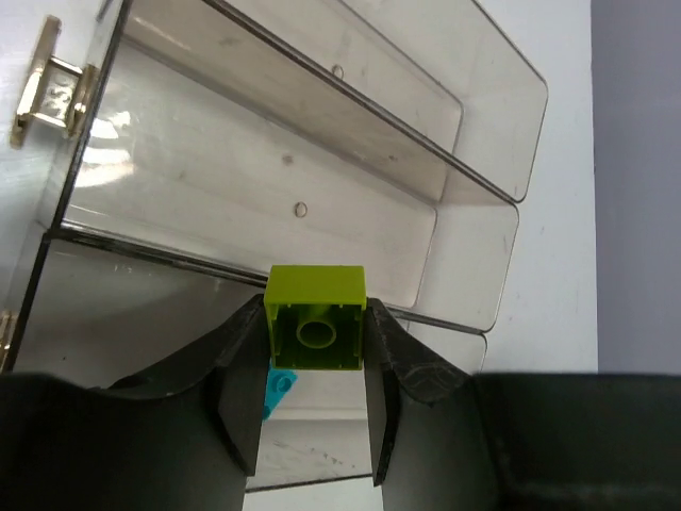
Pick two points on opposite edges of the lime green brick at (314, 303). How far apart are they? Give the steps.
Actual span: about 3.5 cm
Edge pixels: (313, 369), (315, 267)
Apparent span = sqrt((315 - 313)^2 + (369 - 267)^2) = 102 px
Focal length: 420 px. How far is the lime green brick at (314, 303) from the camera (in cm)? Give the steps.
Distance from the camera = focal length * actual span / apparent span = 420 * 3.5 / 102 = 14.4 cm
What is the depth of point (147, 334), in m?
0.184
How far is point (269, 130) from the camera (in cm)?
21.1
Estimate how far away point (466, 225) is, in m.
0.311
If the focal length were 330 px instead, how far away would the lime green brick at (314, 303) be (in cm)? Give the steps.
Distance from the camera = focal length * actual span / apparent span = 330 * 3.5 / 102 = 11.3 cm
